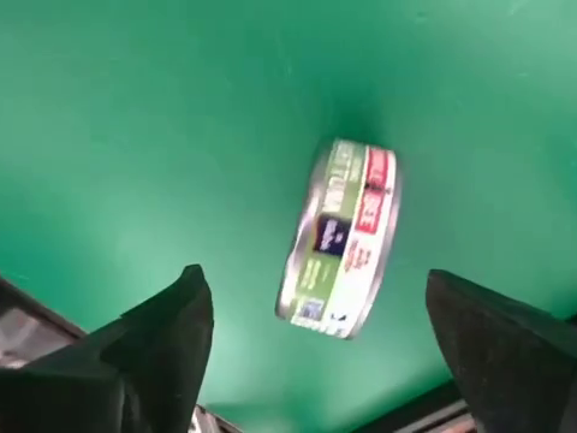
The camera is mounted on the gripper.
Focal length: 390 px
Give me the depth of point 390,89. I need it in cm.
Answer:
18.4cm
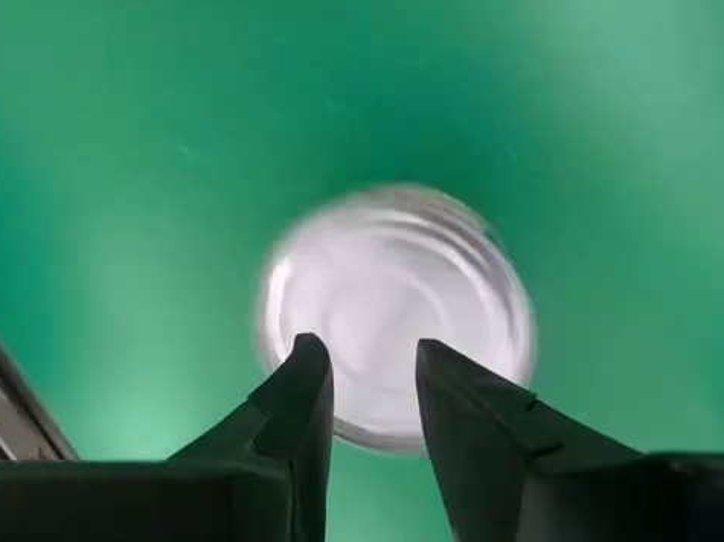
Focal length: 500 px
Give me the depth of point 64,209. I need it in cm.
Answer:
20.8cm
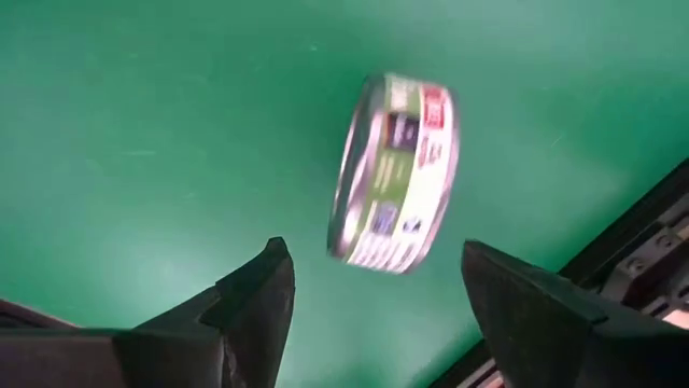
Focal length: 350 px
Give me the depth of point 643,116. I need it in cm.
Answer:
18.9cm
